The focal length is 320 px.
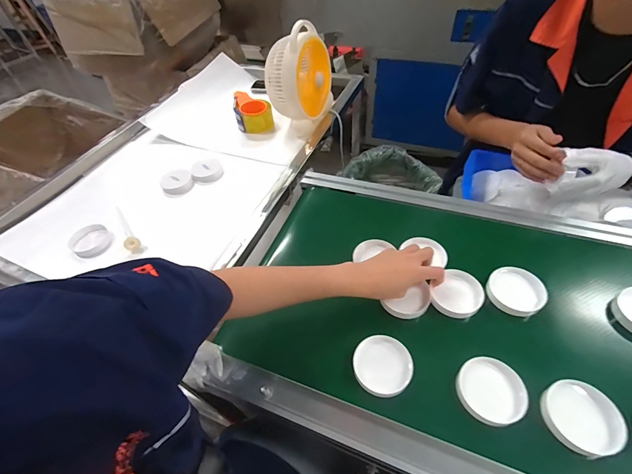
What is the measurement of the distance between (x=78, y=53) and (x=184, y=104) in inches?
33.50

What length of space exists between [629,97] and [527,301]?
473 millimetres

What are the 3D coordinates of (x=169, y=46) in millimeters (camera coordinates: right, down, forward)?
(-645, -842, 1403)

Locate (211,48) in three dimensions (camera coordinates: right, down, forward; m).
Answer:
(-0.526, -0.951, 1.605)

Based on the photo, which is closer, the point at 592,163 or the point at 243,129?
the point at 592,163

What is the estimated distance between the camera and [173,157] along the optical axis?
2.807ft

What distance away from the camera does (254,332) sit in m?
0.521

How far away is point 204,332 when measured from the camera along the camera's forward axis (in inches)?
14.39

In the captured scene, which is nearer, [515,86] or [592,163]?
[592,163]

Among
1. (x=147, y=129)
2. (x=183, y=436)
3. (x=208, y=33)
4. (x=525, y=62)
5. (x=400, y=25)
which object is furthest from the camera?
(x=208, y=33)

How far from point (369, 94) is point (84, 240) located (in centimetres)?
153.8

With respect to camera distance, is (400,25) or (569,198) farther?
(400,25)

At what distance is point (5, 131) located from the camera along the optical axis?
1290 millimetres

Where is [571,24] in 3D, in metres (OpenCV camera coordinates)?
(0.475, -0.395, 0.590)

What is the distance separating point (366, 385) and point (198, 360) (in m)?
0.237

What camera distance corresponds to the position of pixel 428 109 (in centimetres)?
175.1

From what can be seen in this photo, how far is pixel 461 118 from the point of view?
81.6 cm

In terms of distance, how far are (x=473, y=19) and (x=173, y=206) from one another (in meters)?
1.414

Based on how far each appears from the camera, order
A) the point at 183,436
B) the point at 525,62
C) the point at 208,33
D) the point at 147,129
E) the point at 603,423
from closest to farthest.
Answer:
the point at 183,436, the point at 603,423, the point at 525,62, the point at 147,129, the point at 208,33

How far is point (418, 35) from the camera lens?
1.480 m

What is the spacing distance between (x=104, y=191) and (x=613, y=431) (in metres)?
1.038

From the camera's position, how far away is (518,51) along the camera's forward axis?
67.4cm

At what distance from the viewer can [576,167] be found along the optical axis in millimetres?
544
